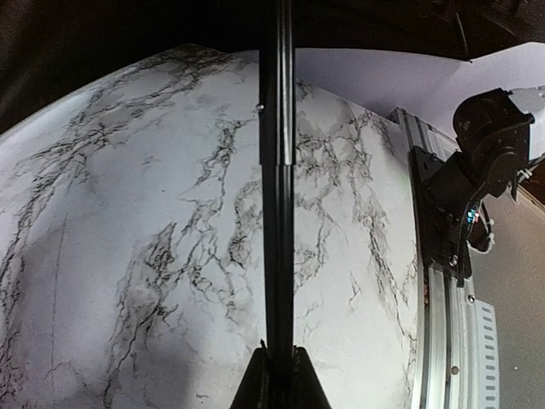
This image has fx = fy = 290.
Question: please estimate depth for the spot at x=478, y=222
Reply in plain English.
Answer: The spot at x=478, y=222 has a depth from the camera of 33.4 centimeters.

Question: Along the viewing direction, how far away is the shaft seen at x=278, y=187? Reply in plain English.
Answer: In camera coordinates, the shaft seen at x=278, y=187 has a depth of 6.8 centimeters.

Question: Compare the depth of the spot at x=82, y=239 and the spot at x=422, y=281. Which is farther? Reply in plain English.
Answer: For the spot at x=82, y=239 versus the spot at x=422, y=281, the deeper object is the spot at x=422, y=281.

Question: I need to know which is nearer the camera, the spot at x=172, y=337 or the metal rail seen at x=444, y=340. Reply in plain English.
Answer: Of the spot at x=172, y=337 and the metal rail seen at x=444, y=340, the one in front from the camera's view is the spot at x=172, y=337.

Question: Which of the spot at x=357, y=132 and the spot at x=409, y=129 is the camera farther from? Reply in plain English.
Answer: When the spot at x=357, y=132 and the spot at x=409, y=129 are compared by camera distance, the farther is the spot at x=409, y=129.

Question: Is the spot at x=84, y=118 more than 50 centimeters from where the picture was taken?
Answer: No.

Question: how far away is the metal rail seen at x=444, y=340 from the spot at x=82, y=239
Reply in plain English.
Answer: The direct distance between the spot at x=82, y=239 and the metal rail seen at x=444, y=340 works out to 30.7 centimeters.

